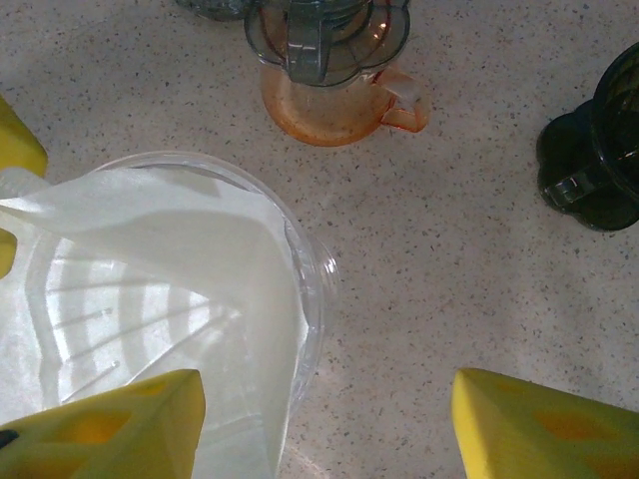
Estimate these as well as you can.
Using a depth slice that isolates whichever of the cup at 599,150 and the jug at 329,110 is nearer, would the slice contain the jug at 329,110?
no
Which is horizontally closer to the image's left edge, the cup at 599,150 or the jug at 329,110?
the jug
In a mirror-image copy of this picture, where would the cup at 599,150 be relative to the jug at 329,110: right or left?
left
